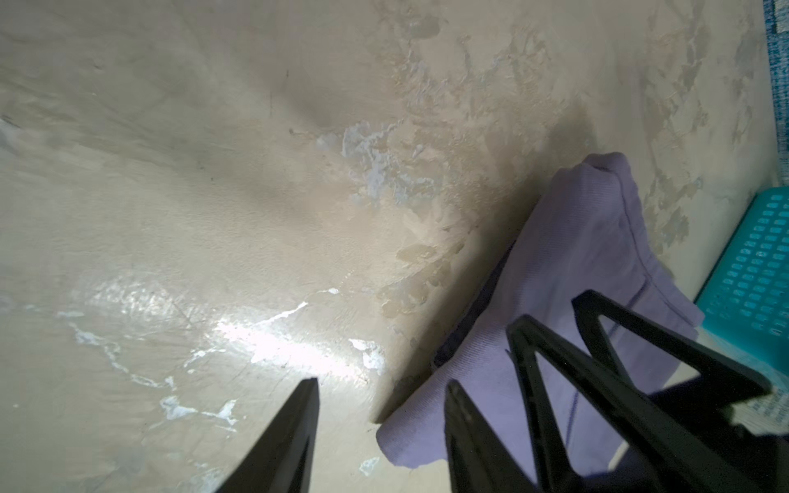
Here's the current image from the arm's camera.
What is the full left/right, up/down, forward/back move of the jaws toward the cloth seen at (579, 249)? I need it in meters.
right by 0.128 metres, up by 0.002 metres, forward by 0.095 metres

